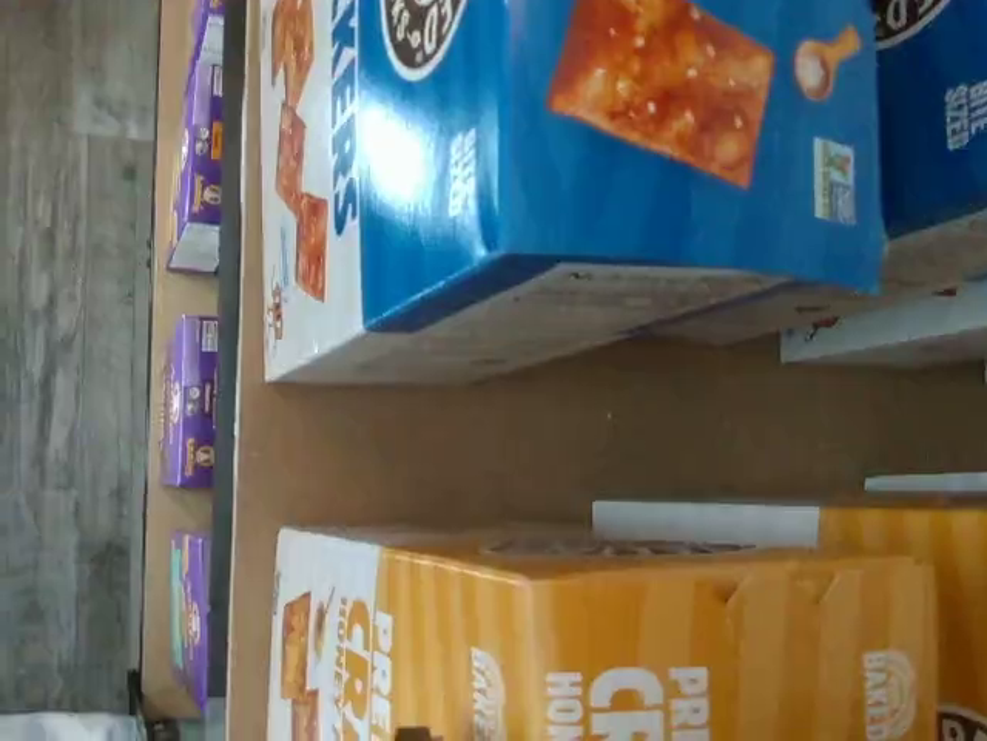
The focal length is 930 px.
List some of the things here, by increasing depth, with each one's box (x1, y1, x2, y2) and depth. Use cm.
yellow cracker box: [268, 530, 938, 741], 15.2 cm
blue cracker box: [259, 0, 884, 383], 15.4 cm
blue cracker box: [873, 0, 987, 238], 21.0 cm
yellow cracker box: [594, 497, 987, 741], 21.3 cm
purple box: [162, 316, 219, 488], 75.1 cm
purple box: [168, 49, 224, 273], 76.7 cm
purple box: [170, 533, 210, 713], 78.1 cm

